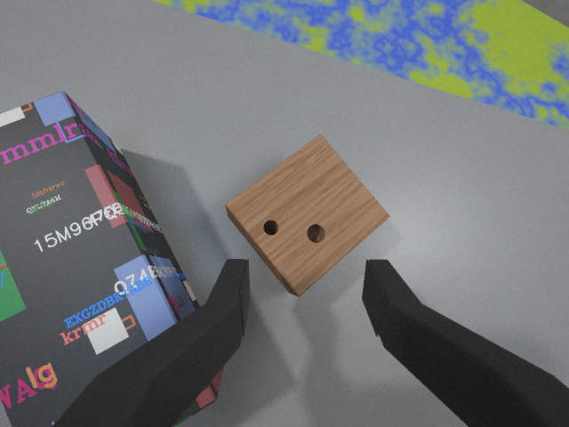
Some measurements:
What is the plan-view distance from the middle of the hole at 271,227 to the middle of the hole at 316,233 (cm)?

around 2.3 cm

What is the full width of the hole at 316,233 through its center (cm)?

around 0.9 cm

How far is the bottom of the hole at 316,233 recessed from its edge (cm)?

around 1.1 cm

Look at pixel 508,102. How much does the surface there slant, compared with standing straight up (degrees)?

around 90°

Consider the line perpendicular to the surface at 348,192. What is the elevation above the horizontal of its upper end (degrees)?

around 90°

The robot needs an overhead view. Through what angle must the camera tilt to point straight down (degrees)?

around 14°

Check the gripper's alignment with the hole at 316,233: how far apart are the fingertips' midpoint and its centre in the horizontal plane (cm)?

around 2.4 cm

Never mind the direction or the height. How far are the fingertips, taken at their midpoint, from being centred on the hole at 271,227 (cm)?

around 2.8 cm

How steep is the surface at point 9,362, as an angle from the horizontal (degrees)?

around 0°

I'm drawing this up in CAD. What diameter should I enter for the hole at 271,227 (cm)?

around 0.8 cm

